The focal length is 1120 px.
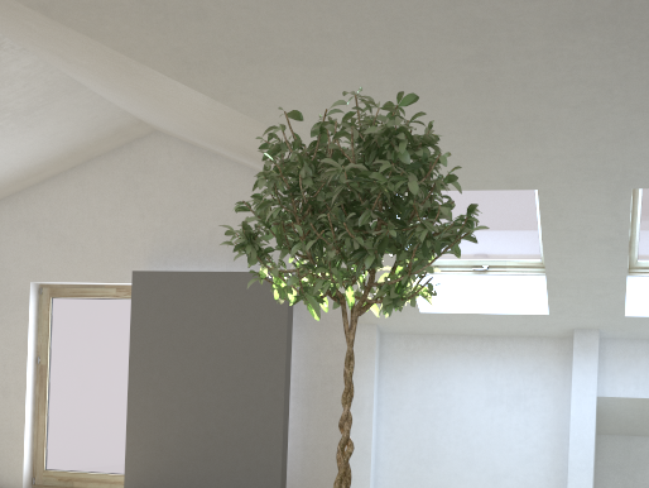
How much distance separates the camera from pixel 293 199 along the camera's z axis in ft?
11.4

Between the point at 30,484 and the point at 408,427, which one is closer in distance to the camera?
the point at 408,427

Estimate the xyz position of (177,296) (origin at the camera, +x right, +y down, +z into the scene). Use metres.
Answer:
(-1.43, 0.51, 10.90)

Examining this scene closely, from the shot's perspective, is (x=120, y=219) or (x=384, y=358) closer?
(x=384, y=358)

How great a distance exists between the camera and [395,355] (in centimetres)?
974

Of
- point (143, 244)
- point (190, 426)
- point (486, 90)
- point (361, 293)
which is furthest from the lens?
point (143, 244)

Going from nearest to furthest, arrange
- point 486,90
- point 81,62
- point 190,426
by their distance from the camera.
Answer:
point 486,90, point 81,62, point 190,426

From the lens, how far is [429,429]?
31.4ft

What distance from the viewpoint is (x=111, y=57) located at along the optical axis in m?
7.22

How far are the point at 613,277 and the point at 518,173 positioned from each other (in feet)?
5.00

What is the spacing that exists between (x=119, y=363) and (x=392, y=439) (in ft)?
10.9

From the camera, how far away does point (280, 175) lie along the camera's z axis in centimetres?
345

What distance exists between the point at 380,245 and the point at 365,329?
6.39 meters

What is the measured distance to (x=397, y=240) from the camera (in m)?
3.32

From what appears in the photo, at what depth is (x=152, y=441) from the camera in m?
10.7

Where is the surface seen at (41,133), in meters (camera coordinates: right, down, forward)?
(-2.63, -1.01, 10.63)

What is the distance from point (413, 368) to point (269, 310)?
1.67 meters

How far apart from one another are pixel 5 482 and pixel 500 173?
6665 millimetres

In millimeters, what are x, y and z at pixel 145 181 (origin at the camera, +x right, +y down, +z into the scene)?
(-1803, -616, 11491)

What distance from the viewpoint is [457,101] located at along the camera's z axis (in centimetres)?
682

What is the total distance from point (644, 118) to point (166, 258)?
5.81 m

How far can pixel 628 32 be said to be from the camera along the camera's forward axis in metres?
6.12

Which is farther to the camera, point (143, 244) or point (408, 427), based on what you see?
point (143, 244)
